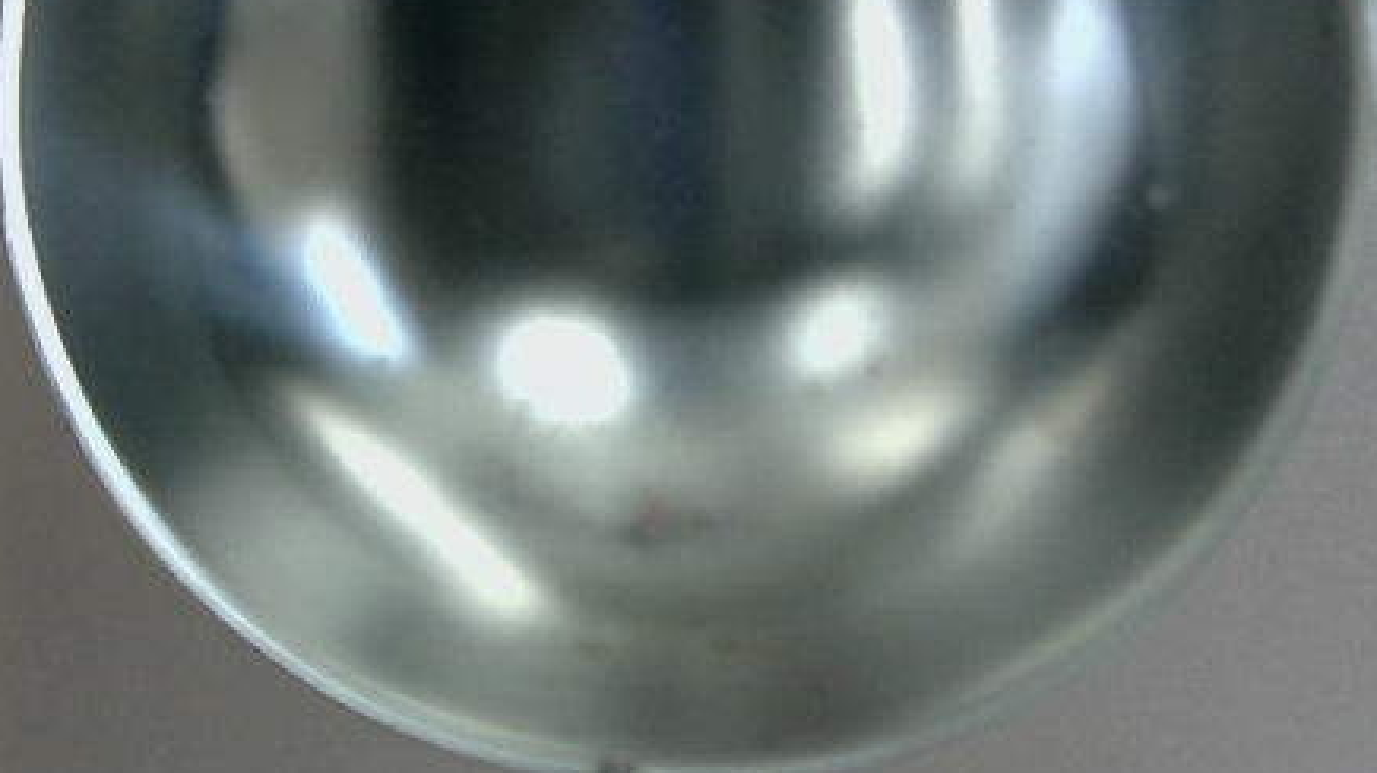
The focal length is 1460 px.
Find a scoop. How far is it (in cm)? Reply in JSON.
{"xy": [688, 39], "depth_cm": 14.5}
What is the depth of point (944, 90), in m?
0.147
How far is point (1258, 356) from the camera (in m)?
0.158
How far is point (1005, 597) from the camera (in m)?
0.139
